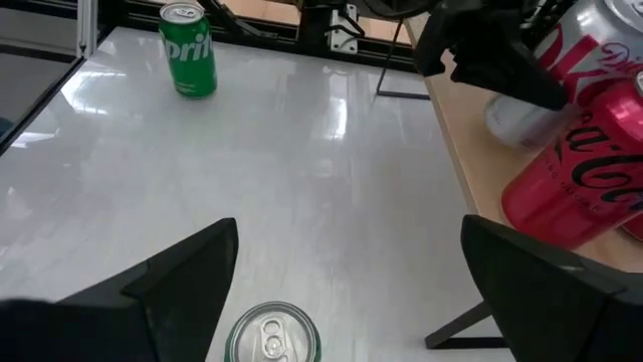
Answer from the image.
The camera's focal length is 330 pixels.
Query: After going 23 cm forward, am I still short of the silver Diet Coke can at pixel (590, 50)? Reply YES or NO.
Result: NO
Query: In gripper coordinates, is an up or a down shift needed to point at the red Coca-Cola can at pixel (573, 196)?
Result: Move down.
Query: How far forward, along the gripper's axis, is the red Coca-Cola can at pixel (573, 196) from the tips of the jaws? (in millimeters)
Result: 92 mm ahead.
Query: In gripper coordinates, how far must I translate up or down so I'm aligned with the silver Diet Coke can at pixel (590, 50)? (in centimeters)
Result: Go 6.2 cm up.
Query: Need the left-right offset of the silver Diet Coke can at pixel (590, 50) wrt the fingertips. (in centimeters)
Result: Best guess: 16.4 cm to the right.
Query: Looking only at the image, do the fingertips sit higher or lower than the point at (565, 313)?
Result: The fingertips are higher in the image.
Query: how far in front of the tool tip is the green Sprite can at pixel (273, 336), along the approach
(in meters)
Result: Around 0.068 m to go.
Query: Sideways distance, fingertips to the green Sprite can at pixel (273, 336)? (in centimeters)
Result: Maybe 4.1 cm to the left.
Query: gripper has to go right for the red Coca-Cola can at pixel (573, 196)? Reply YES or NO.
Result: YES
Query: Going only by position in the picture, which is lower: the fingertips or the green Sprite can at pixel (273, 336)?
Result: The green Sprite can at pixel (273, 336) is lower in the picture.
